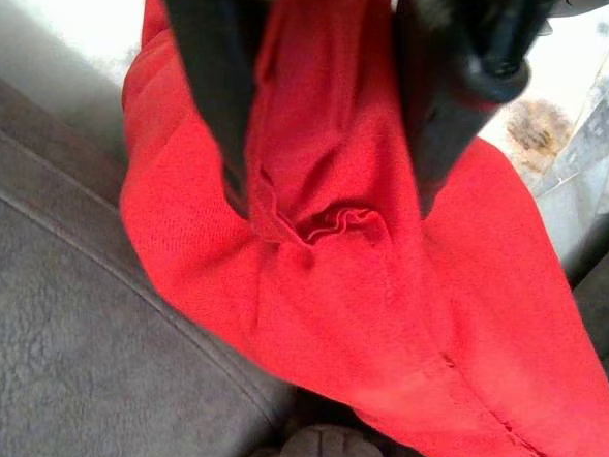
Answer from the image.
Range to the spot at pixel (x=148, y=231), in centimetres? 13.4cm
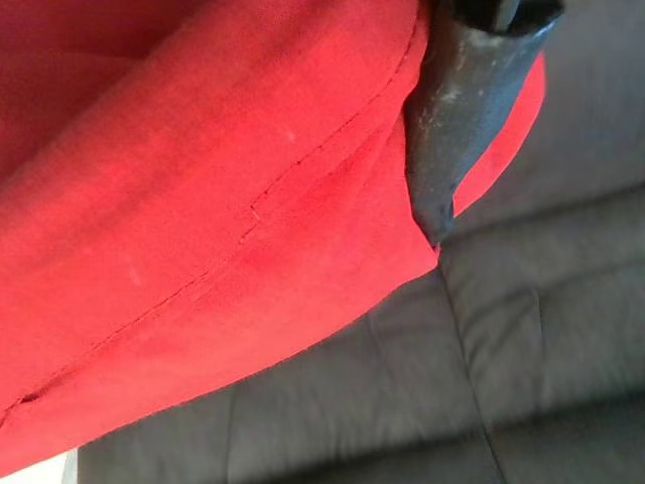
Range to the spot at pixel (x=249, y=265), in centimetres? 6.7cm
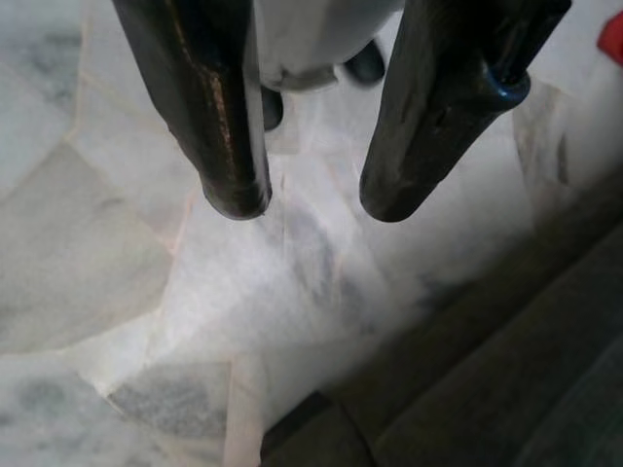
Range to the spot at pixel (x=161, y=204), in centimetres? 58.4cm
